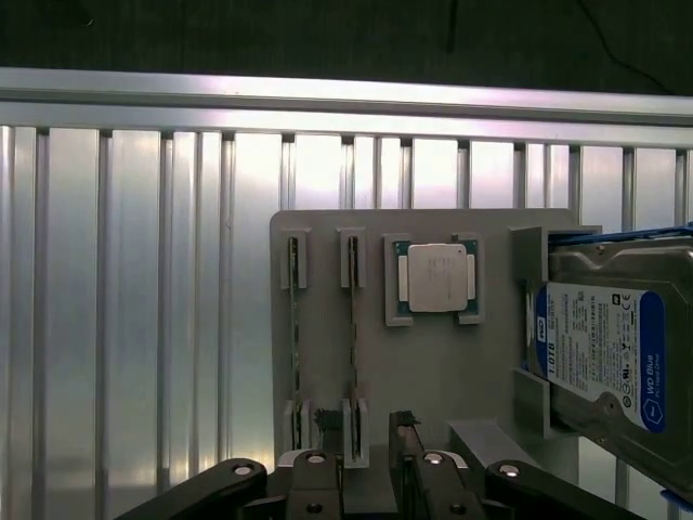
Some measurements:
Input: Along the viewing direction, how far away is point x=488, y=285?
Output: ~28.4 centimeters
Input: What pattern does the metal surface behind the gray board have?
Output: It has long parallel grooves running along shiny silver metal strips.
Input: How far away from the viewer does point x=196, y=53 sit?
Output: ~112.3 centimeters
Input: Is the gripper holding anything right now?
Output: No, its black fingers are open and don't appear to be holding anything.
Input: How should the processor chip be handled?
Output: By its edges, gently, without touching the contacts.
